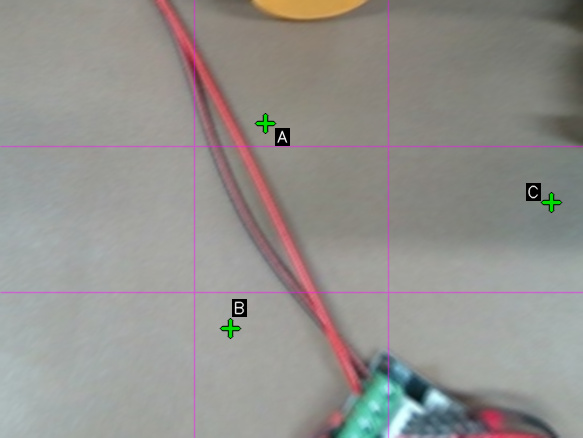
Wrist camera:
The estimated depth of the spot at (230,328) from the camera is 0.181 m.
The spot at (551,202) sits 0.188 m from the camera.
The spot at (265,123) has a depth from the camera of 0.185 m.
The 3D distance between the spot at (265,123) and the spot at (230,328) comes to 0.060 m.
